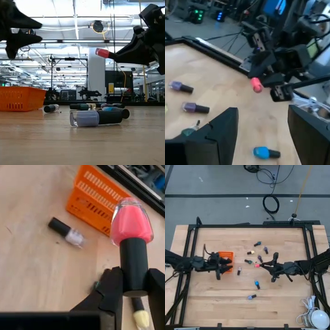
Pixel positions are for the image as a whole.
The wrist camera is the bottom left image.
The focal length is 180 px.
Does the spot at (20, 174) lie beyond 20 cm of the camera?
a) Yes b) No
a) Yes
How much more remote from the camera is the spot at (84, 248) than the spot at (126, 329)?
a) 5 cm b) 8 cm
a) 5 cm
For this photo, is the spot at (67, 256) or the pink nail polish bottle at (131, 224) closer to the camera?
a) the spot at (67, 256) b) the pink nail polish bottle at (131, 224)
b) the pink nail polish bottle at (131, 224)
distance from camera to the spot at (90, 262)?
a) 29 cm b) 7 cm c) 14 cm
a) 29 cm
